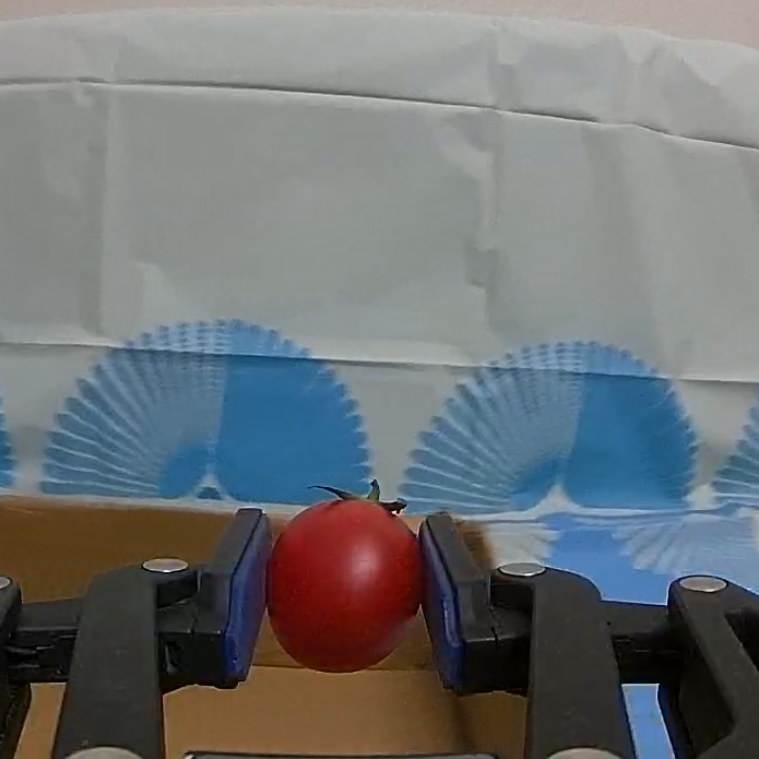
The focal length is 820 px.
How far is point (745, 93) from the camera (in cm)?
69.2
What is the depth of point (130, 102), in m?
0.65
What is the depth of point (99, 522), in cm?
43.3
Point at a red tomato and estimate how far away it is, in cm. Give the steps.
Position in the image: (344, 566)
Edges: (323, 502), (364, 667)
Span in the image = sqrt((364 - 323)^2 + (667 - 502)^2) = 170 px
Physical span: about 2.7 cm
Depth = focal length * physical span / span in the image = 820 * 2.7 / 170 = 13.0 cm
